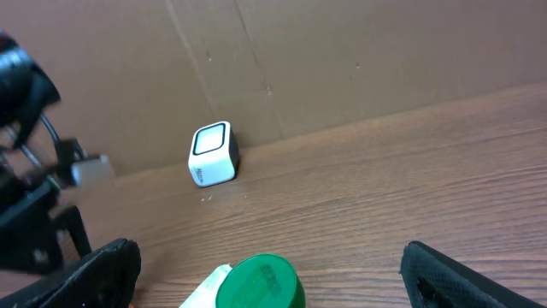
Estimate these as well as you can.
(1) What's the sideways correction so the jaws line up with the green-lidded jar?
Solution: Left 0.3 inches
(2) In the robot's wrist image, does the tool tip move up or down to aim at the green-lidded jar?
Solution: Down
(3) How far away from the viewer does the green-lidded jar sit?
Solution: About 8.2 inches
